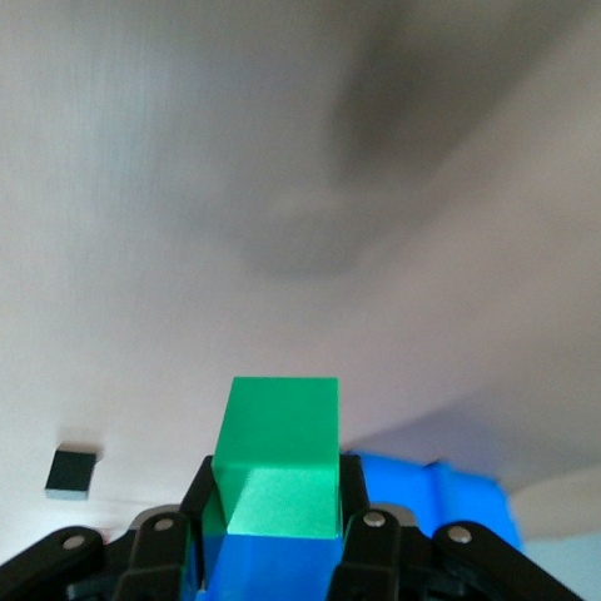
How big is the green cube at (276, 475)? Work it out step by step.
Physical size ≈ 4.9 cm
Opposite edges: (276, 378), (276, 536)
Size in the image = 536 - 378 = 158 px
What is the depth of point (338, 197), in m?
0.20
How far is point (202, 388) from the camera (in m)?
0.35
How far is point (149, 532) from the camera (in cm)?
11.2
